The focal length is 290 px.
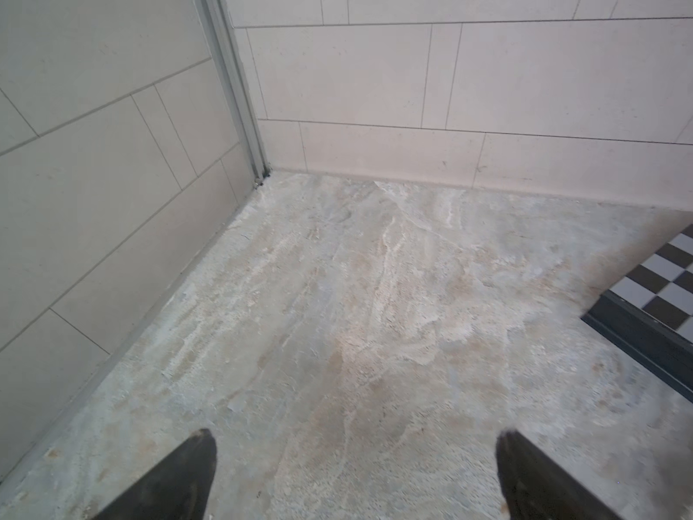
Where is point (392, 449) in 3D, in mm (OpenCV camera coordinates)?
(38, 146, 230)

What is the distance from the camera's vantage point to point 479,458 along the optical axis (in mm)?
220

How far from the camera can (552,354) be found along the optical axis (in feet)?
0.890

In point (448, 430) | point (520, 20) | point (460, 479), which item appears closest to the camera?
point (460, 479)

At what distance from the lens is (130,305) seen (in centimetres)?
38.6

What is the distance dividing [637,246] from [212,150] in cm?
61.8

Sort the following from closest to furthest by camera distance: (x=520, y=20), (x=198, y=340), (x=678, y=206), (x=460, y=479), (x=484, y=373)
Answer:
1. (x=460, y=479)
2. (x=484, y=373)
3. (x=198, y=340)
4. (x=520, y=20)
5. (x=678, y=206)

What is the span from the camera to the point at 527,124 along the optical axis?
42.2 cm

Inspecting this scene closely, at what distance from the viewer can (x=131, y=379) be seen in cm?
29.1

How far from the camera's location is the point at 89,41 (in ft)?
1.060

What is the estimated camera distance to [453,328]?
301 mm

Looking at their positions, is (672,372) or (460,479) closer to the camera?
(460,479)

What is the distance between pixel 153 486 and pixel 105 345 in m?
0.391

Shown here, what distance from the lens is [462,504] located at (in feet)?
0.660

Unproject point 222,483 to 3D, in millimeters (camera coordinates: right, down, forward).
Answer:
(-98, 165, 224)

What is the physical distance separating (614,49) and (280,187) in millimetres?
478

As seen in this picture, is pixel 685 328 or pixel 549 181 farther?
pixel 549 181

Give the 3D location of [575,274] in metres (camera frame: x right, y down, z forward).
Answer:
(0.271, 0.017, 0.334)

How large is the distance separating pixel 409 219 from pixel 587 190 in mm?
287

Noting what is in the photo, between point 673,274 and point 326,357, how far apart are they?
1.161 ft

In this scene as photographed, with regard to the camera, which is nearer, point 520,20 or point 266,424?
point 266,424

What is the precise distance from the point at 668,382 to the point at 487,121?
0.358 m

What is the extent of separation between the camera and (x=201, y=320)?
0.334 metres
